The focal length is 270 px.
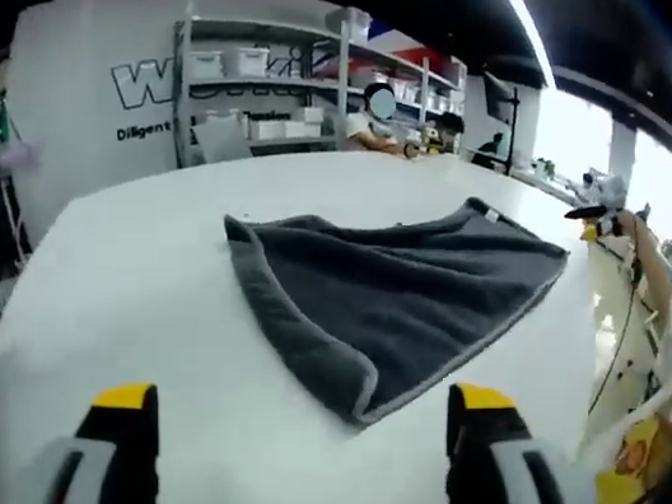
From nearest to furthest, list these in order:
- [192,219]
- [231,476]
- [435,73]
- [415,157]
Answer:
[231,476]
[192,219]
[415,157]
[435,73]

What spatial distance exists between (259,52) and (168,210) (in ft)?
6.30

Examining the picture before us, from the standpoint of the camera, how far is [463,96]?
4.40 meters

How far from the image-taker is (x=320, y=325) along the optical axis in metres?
0.24

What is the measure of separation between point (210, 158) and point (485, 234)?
53.13 inches

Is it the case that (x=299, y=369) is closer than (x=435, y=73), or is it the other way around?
(x=299, y=369)

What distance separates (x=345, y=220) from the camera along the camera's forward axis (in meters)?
0.49

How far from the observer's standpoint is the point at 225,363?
20.2 cm

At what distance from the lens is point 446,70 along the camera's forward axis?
4.04 m

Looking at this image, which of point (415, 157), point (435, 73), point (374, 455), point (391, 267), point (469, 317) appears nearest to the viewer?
point (374, 455)

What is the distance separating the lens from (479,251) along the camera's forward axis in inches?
16.45

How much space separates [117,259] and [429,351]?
448mm

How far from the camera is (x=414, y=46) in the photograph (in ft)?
11.96

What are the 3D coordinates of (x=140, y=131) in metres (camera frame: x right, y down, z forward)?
(-1.760, -1.151, 1.790)

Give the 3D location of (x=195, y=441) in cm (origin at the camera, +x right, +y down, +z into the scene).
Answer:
(-9.8, 13.3, 13.5)

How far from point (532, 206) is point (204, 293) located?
3.904 ft

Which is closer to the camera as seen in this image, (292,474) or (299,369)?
(292,474)

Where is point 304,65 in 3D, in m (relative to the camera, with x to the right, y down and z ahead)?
(-0.332, -2.287, 2.677)

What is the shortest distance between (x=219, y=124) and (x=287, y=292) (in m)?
1.48

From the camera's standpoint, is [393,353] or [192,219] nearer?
[393,353]

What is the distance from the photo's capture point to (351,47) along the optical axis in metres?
2.42

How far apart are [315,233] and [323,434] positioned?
9.45 inches

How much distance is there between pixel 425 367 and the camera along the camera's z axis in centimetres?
21.2
